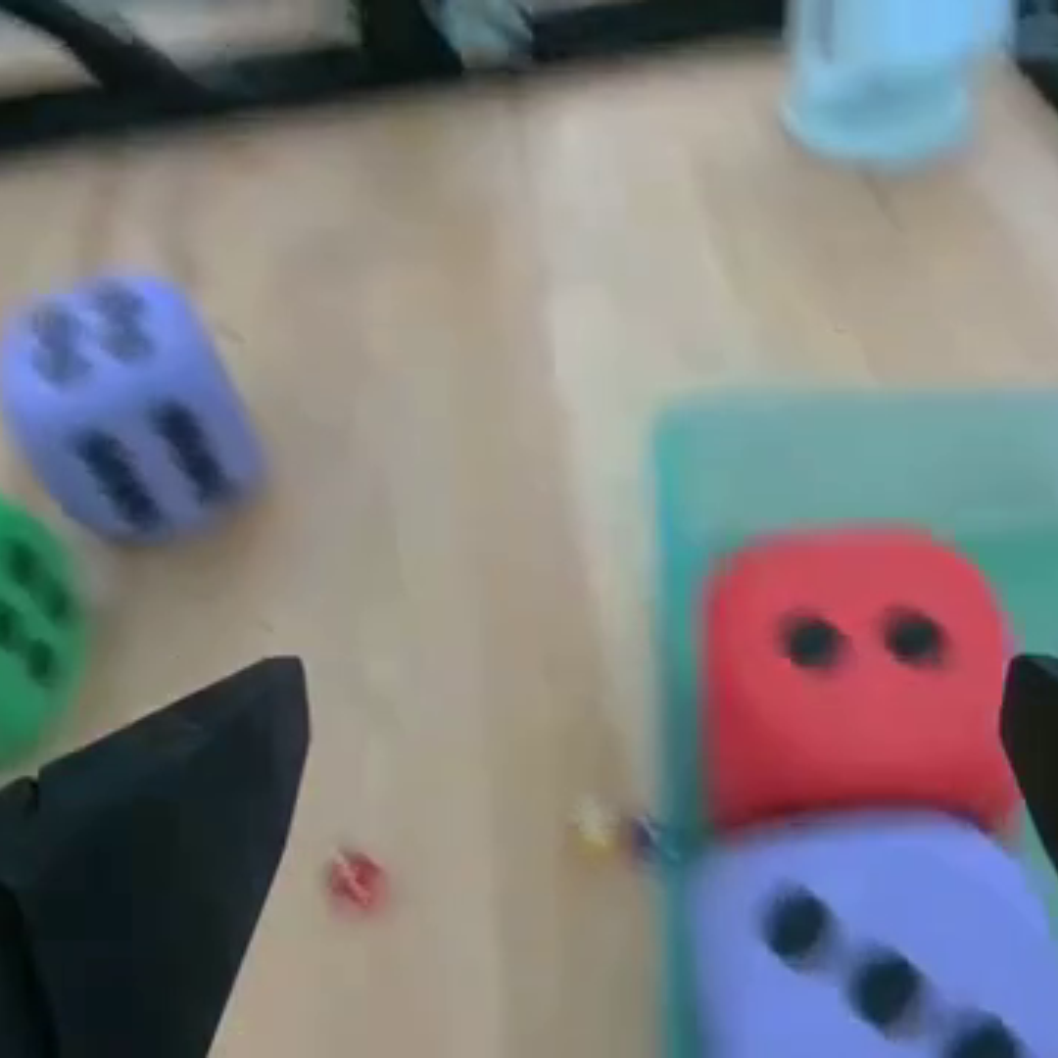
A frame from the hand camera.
Splitting the photo down the middle, which half would be wrong to throw away if the purple die located at x=121, y=407 is needed, right or left?
Answer:
left
Would turning the camera to the right make the purple die located at x=121, y=407 drift toward the edge of the frame?
Answer:
yes
